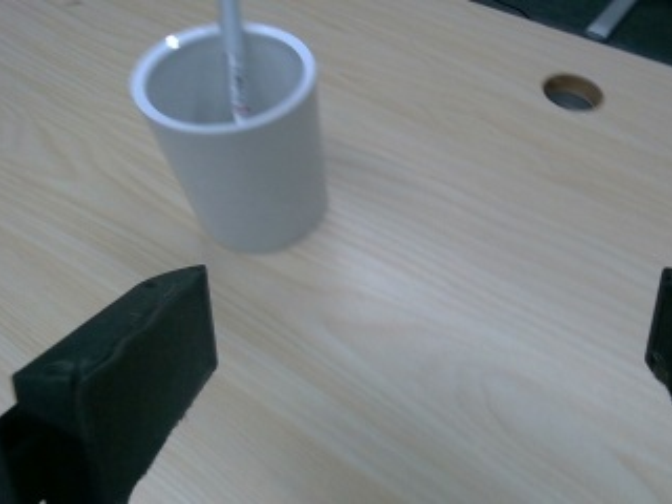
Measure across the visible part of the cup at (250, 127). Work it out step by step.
Real size ≈ 12.3 cm
Opposite edges: (195, 28), (308, 232)
Size in pixels = √((308 − 195)² + (232 − 28)²) = 233 px
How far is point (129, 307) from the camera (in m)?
0.071
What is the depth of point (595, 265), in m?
0.276
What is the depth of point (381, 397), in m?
0.227
